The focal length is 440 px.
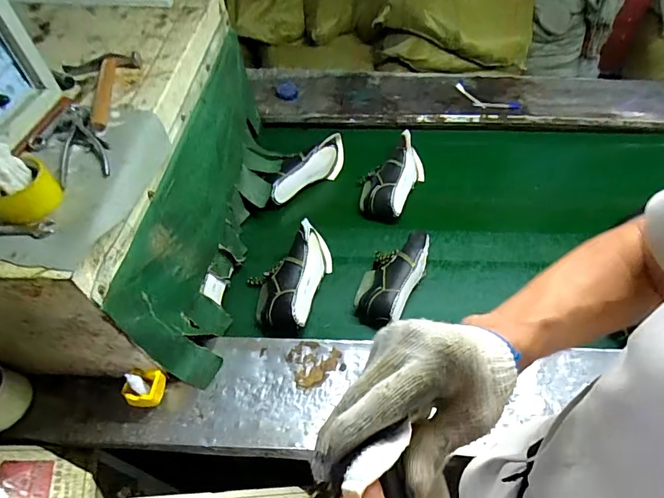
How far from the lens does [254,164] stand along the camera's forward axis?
4.019 ft

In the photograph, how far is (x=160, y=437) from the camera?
816 mm

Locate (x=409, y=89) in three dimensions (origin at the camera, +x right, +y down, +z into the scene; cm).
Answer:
(24.6, -48.6, 142.9)

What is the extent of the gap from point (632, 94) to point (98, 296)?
1.511 meters

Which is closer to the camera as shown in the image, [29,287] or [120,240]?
[29,287]

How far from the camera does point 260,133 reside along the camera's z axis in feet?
4.770

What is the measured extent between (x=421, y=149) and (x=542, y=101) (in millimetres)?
400

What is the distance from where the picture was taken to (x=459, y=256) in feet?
3.602

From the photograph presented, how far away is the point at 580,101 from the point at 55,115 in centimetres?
137.8

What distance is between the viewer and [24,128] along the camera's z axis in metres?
0.810

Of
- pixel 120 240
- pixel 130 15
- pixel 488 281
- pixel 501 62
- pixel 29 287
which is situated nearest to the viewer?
pixel 29 287

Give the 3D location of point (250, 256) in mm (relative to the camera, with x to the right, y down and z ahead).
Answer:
(-208, 27, 1187)

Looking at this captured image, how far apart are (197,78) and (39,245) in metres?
0.541

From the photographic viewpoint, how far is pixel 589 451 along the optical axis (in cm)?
28.8

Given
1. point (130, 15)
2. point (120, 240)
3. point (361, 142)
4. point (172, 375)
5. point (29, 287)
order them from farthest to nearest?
point (361, 142)
point (130, 15)
point (172, 375)
point (120, 240)
point (29, 287)

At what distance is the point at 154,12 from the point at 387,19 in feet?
3.978

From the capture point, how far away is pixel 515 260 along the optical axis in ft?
3.520

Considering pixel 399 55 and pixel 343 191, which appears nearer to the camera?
pixel 343 191

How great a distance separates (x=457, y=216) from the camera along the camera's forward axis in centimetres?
123.2

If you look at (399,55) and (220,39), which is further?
(399,55)

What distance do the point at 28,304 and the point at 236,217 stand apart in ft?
1.856

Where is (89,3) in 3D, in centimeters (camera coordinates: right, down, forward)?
(-56.0, -56.4, 117.1)

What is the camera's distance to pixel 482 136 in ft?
4.410
